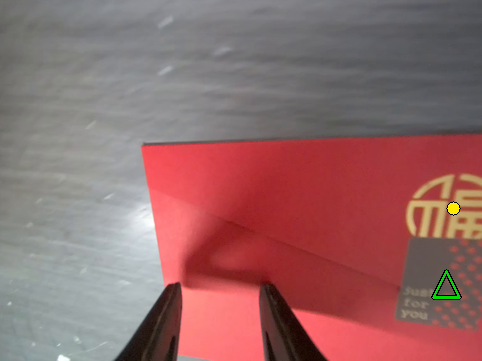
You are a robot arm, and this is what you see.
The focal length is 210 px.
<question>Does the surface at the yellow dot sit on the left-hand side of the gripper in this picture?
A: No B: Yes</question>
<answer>A</answer>
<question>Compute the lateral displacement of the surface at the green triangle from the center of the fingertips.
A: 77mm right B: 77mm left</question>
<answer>A</answer>
